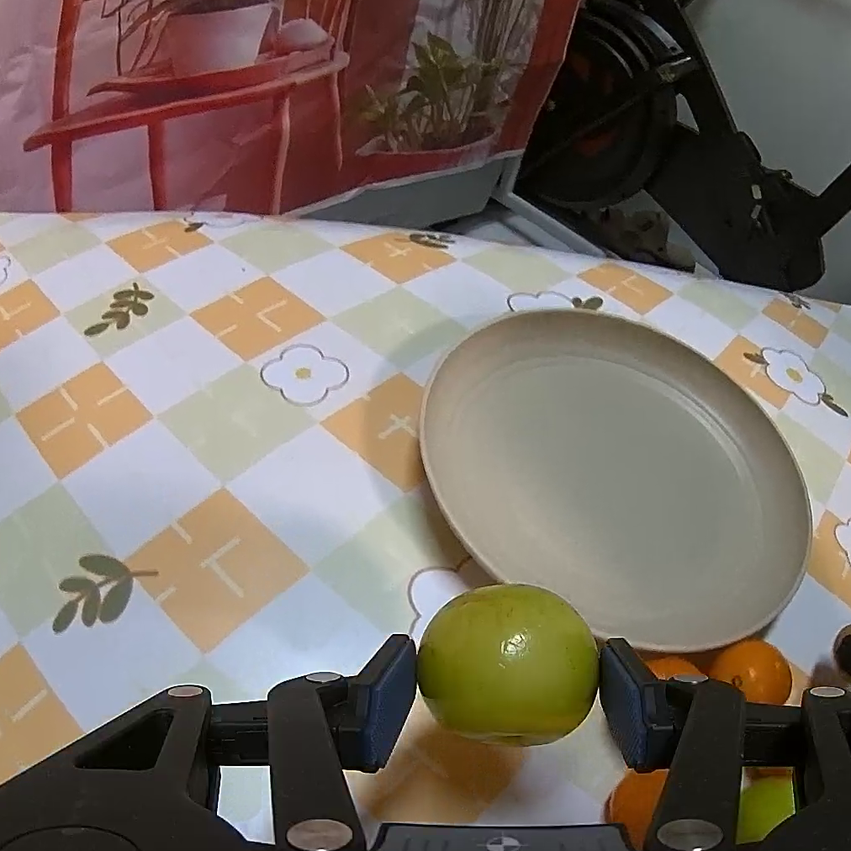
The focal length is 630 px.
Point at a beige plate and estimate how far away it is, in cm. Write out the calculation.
Position in the image: (594, 459)
Edge pixels: (435, 374), (801, 581)
Size in pixels = √((801 - 435)² + (581 - 374)²) = 420 px
Real size ≈ 19.4 cm
Distance from the camera = focal length × real size / size in pixels = 630 × 19.4 / 420 = 29.1 cm
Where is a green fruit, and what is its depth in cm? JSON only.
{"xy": [505, 656], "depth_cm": 14.0}
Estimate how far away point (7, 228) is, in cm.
30.8
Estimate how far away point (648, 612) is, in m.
0.261
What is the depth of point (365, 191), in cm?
94.2
